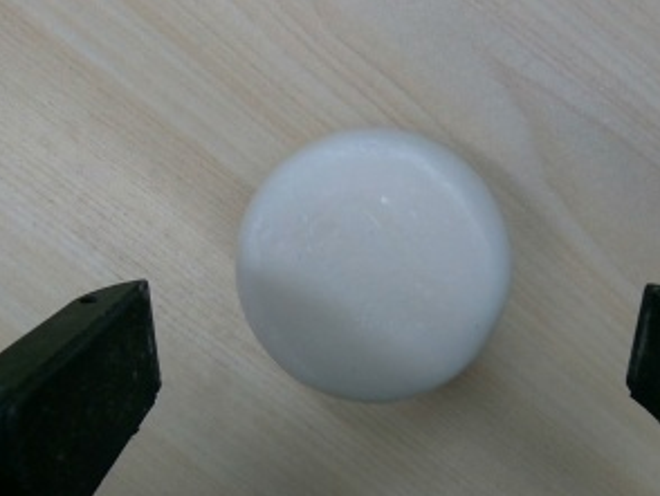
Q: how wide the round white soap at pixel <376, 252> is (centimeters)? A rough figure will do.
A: 6 cm
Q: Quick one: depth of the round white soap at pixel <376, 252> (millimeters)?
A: 109 mm
